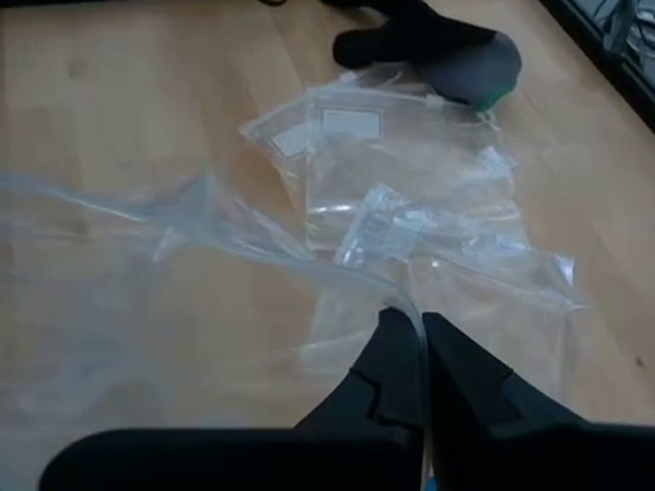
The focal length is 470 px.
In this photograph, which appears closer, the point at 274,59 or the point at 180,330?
the point at 180,330

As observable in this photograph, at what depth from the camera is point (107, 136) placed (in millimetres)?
351

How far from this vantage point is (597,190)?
0.369 m

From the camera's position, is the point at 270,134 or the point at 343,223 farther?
the point at 270,134

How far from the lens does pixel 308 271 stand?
1.013 ft

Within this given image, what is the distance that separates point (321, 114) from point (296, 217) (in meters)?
0.101

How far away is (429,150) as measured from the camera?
1.220ft

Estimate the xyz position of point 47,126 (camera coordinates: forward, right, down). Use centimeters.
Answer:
(35.2, -19.7, -8.5)

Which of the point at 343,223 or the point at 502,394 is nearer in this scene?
the point at 502,394

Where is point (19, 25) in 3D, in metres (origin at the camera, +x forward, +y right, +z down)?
(0.402, -0.247, -0.177)

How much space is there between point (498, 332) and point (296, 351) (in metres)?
0.128

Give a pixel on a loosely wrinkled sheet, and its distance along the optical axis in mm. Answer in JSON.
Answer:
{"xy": [69, 264], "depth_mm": 298}

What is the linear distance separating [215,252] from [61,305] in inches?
3.55

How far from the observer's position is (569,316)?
1.008ft

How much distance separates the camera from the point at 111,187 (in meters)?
0.329

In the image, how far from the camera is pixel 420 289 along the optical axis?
0.308 m

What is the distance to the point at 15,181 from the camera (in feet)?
1.065

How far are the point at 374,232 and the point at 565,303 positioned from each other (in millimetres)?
140
